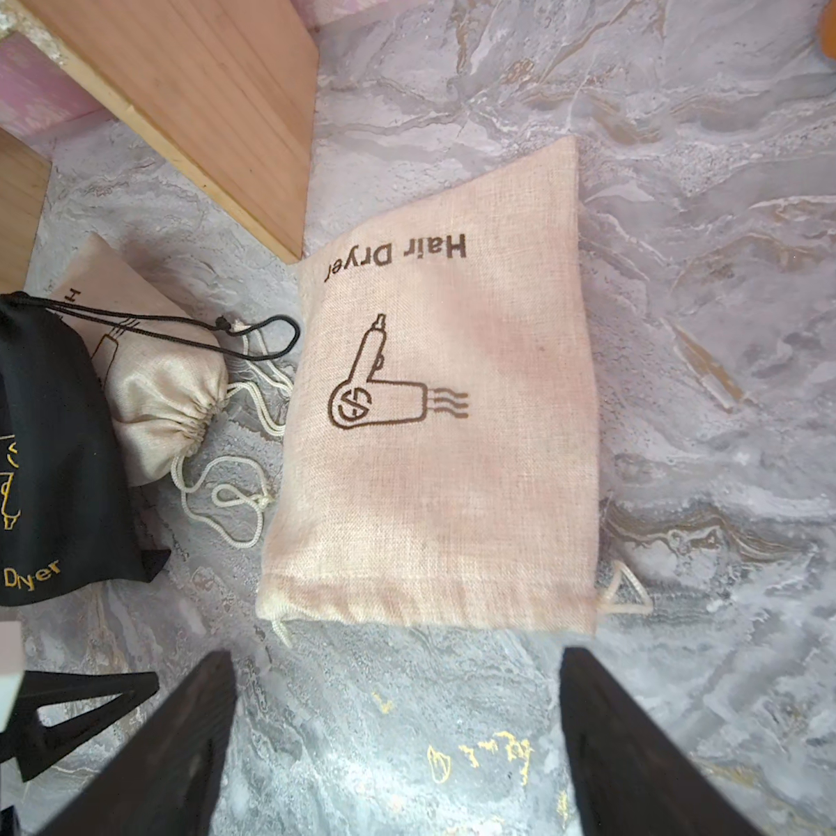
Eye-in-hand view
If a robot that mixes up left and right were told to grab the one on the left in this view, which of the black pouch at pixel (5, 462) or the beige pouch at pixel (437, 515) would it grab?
the beige pouch
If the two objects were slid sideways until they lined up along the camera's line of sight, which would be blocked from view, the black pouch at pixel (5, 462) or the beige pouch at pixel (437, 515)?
the black pouch
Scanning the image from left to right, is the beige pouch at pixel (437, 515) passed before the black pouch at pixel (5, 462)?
no
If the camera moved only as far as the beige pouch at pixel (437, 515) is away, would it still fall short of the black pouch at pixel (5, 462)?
yes
